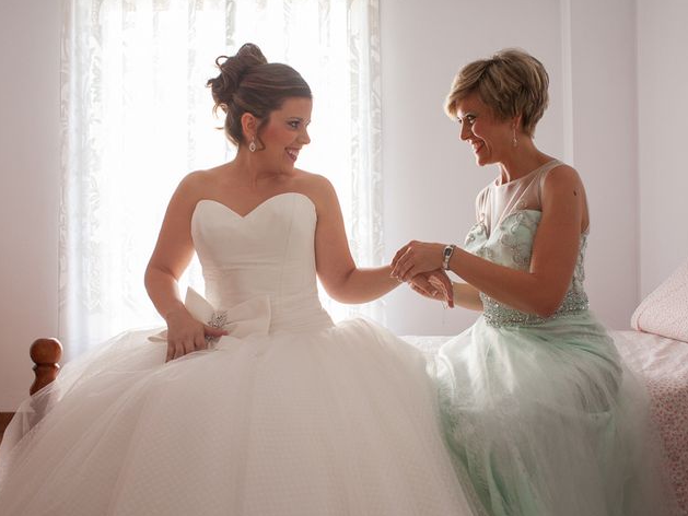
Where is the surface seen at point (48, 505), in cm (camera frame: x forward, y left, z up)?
(131, 51, -43)

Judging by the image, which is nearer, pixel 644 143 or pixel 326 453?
pixel 326 453

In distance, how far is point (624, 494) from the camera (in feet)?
5.46

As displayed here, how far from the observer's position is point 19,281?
14.6 ft

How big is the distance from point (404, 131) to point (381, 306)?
1.04 metres

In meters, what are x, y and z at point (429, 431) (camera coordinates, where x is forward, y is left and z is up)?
(1.46, -0.16, -0.33)

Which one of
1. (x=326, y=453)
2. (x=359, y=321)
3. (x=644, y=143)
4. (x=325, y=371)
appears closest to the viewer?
(x=326, y=453)

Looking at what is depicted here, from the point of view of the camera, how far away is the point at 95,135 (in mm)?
4312

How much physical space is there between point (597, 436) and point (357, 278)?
0.75m

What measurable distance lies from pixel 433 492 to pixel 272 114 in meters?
1.14

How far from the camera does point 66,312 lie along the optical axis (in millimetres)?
4283

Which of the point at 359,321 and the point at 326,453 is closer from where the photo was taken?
the point at 326,453

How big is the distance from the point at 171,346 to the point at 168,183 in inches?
107

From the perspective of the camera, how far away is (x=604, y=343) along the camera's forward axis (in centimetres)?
186

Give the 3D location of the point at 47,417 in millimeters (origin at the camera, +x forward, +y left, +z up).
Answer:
(1569, 617, -331)

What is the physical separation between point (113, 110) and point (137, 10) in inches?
23.8

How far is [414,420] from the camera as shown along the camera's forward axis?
4.81 ft

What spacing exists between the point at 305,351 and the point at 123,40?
326 centimetres

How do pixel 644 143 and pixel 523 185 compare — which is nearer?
pixel 523 185

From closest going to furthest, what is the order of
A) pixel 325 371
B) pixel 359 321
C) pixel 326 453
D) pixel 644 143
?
1. pixel 326 453
2. pixel 325 371
3. pixel 359 321
4. pixel 644 143

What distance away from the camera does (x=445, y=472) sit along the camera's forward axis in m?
1.37

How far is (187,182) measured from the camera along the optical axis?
210cm

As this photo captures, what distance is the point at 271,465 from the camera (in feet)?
4.21
